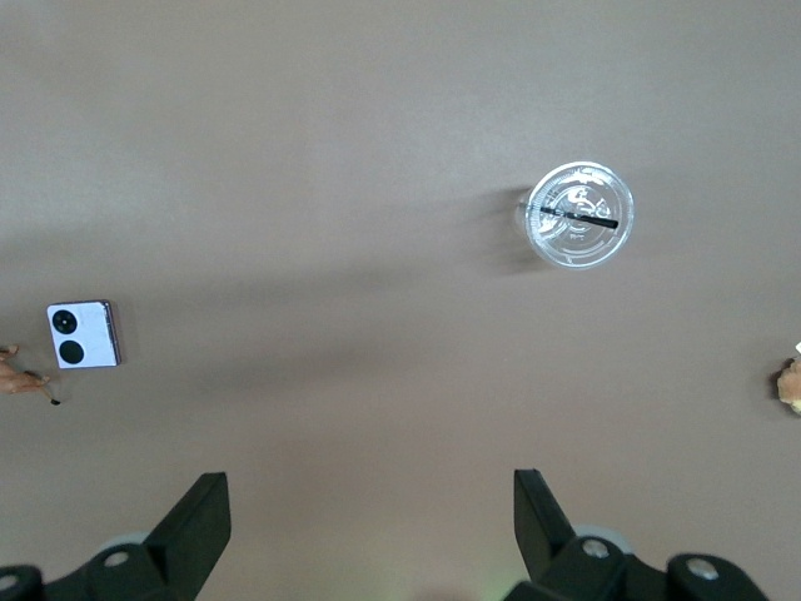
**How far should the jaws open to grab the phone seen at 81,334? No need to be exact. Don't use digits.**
Eight centimetres.

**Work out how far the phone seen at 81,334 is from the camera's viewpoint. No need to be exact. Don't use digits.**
Sixty-one centimetres.

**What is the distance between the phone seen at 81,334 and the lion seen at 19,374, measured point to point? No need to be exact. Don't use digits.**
Nine centimetres.

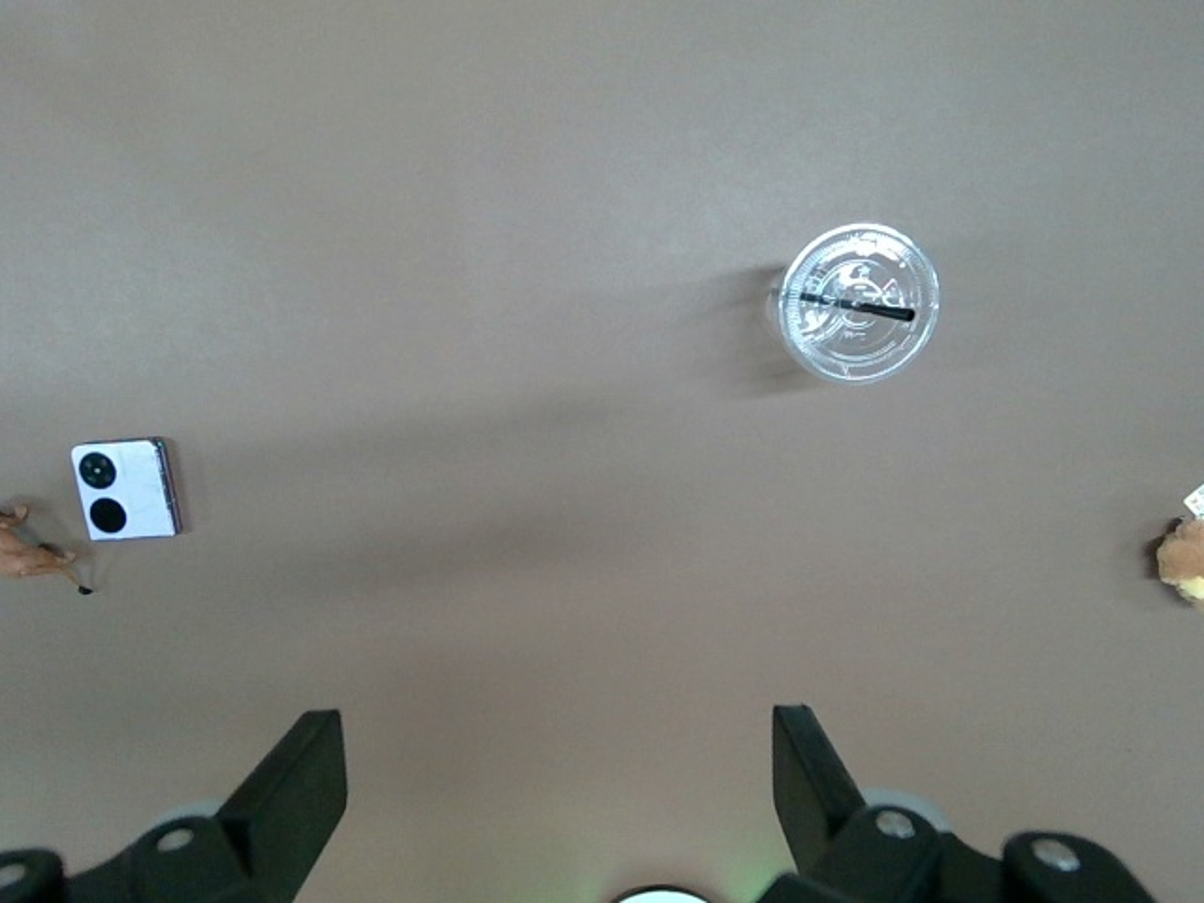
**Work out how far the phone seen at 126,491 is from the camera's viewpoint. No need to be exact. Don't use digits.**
Sixty-one centimetres.

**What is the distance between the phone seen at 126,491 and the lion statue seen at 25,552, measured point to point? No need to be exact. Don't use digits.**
Ten centimetres.

